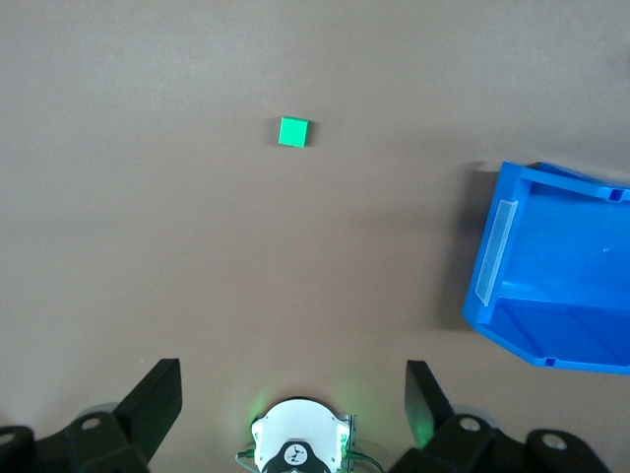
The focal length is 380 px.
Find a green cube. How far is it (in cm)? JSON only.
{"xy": [291, 131], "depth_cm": 50.7}
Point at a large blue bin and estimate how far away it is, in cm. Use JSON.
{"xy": [552, 339], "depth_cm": 53.8}
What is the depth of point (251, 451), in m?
0.74
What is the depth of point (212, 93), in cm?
52.3
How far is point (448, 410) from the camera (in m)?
0.12
